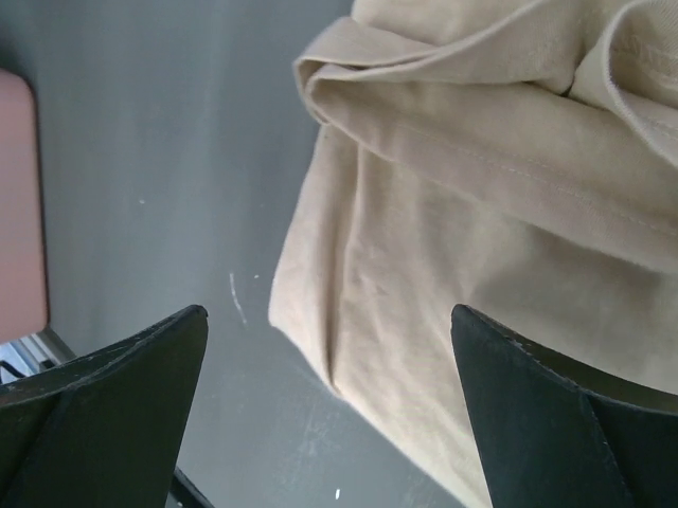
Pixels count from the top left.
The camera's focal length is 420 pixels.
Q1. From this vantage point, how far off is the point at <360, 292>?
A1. 0.189 meters

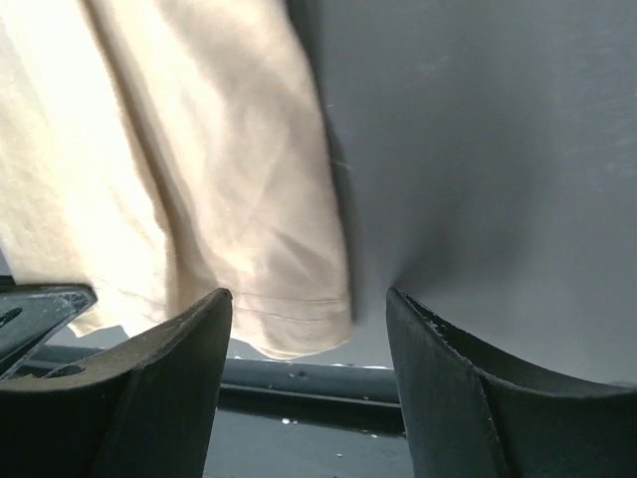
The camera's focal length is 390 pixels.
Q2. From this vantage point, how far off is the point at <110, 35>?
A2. 0.136 meters

